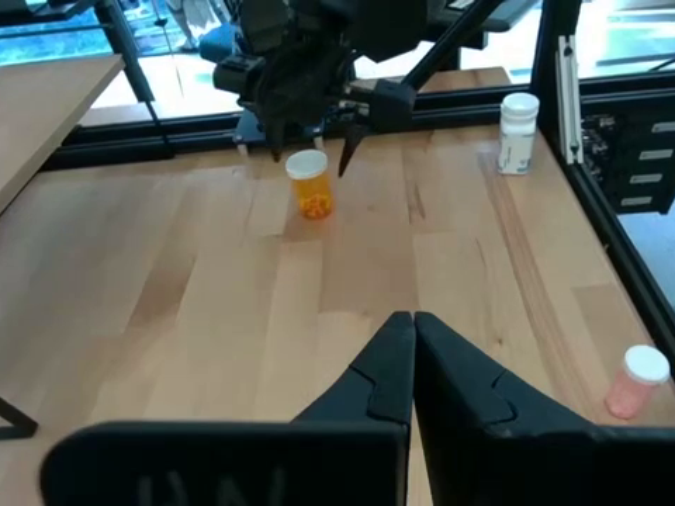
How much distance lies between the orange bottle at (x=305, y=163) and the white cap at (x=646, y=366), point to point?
about 14.1in
